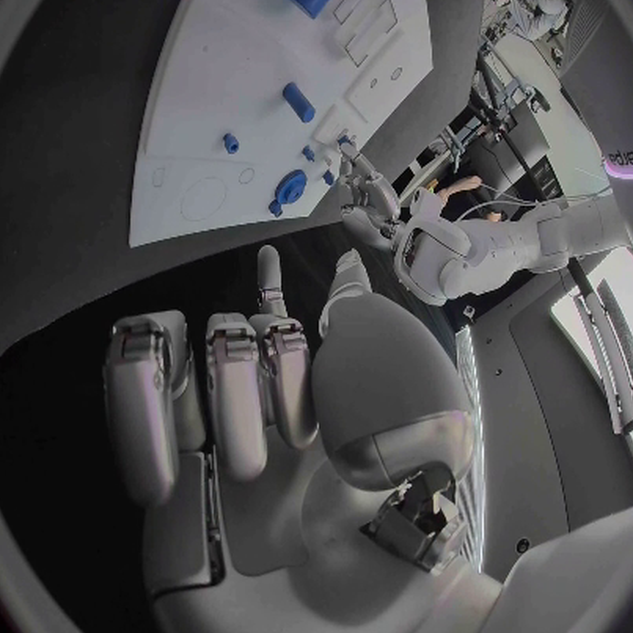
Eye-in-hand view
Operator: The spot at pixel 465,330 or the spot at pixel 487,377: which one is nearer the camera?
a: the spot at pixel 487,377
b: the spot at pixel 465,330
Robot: a
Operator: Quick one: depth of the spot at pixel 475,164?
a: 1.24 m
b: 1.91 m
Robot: a
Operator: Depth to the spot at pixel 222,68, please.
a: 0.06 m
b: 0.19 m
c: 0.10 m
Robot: c
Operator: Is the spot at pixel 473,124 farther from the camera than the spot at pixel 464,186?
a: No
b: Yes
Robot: a
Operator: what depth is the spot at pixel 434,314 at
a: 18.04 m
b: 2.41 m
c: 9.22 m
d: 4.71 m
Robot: b
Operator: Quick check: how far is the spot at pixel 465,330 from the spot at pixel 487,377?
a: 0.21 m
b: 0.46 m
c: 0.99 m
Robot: c
